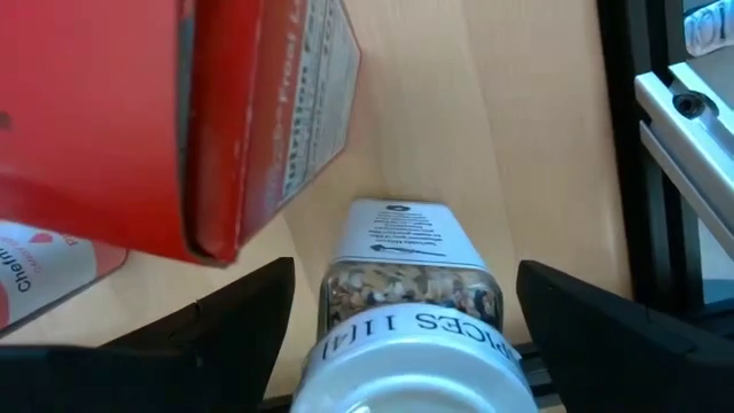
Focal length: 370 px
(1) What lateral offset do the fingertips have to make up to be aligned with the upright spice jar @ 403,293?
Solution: left 3 millimeters
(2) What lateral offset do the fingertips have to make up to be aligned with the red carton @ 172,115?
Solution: left 28 millimeters
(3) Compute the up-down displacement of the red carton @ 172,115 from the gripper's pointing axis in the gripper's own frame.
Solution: up 52 millimeters
